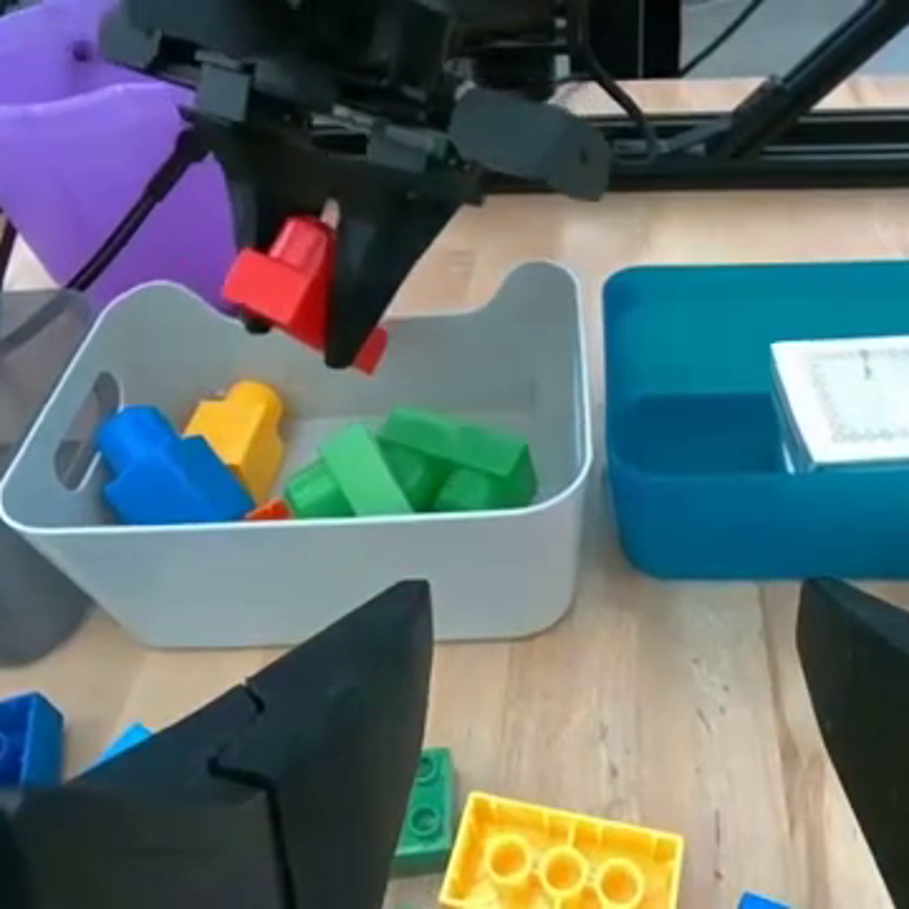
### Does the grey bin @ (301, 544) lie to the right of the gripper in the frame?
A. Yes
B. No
B

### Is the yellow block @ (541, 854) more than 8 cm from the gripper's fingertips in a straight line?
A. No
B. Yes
B

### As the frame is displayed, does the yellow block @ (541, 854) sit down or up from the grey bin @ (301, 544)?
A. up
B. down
B

